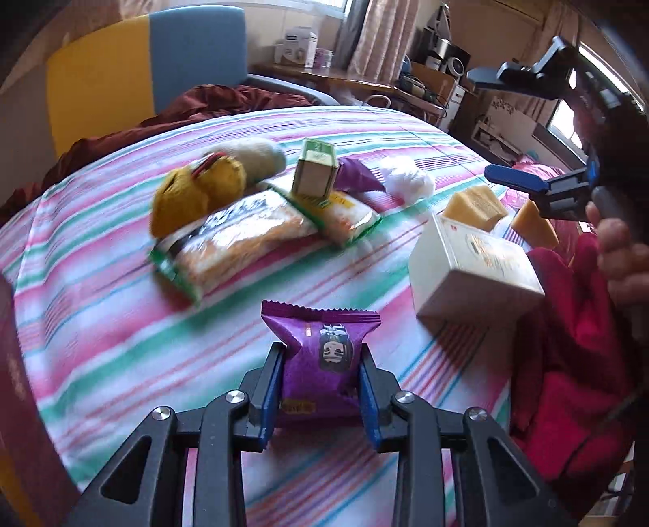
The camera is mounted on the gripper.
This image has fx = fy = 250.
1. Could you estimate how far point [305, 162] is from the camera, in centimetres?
Approx. 17.3 centimetres.
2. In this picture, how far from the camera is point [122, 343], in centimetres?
Approx. 11.4 centimetres.
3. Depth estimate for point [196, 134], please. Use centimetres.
Approx. 28.9 centimetres.
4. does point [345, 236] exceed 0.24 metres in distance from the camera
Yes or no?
No.
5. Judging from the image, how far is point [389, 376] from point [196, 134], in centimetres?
Approx. 38.5 centimetres.
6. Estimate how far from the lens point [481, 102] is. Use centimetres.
Approx. 169.7 centimetres.
